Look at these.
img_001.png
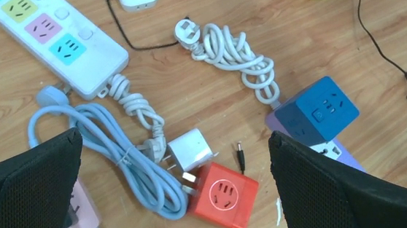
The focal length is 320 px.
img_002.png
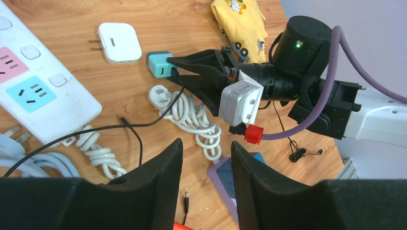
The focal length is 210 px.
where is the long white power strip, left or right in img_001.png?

left

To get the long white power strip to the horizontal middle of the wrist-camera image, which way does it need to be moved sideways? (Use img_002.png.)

right

